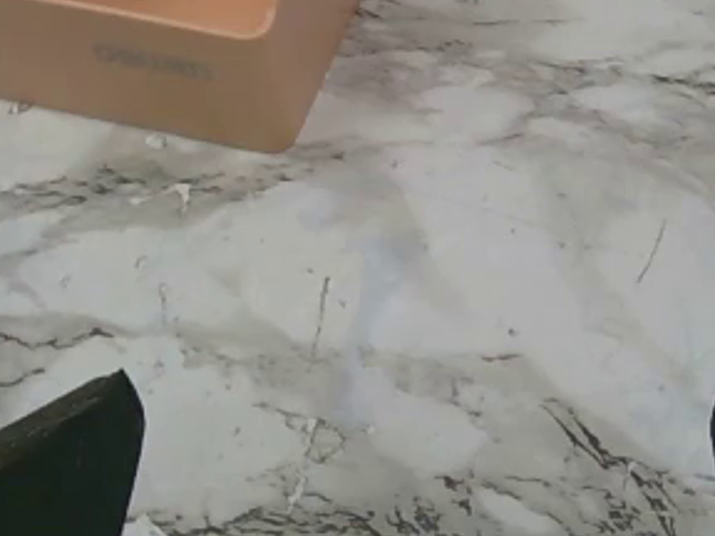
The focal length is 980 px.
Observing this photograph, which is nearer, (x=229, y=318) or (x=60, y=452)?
(x=60, y=452)

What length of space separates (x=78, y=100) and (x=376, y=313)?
104mm

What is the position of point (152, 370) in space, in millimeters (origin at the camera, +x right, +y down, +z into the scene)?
(-47, 24, 233)

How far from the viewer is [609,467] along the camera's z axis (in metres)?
0.210

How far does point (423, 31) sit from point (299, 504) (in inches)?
5.73

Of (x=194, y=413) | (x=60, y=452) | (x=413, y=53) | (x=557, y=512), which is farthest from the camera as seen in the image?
(x=413, y=53)

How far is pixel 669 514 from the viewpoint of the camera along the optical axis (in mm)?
203

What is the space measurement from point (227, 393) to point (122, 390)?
0.271 feet

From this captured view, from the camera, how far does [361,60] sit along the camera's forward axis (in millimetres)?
283

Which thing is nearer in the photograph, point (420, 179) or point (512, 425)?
point (512, 425)

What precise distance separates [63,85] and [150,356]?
3.23 inches

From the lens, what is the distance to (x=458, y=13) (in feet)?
0.953

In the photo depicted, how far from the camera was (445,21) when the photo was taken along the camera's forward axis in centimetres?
28.9

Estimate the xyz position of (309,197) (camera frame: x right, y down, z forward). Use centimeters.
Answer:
(-1.2, -1.8, 25.7)

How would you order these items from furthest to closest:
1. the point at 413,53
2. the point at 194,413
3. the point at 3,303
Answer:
the point at 413,53 > the point at 3,303 > the point at 194,413

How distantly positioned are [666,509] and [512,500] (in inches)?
1.31

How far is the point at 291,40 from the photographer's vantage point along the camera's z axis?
24.7 centimetres

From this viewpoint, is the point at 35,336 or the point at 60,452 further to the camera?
the point at 35,336

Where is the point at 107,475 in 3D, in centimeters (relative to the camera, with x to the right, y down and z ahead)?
(-3.4, 2.9, 14.0)

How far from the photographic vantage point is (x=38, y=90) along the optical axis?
275mm

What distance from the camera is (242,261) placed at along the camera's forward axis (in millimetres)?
248

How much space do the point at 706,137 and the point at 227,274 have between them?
13.2 cm

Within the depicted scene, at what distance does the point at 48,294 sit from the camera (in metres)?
0.247
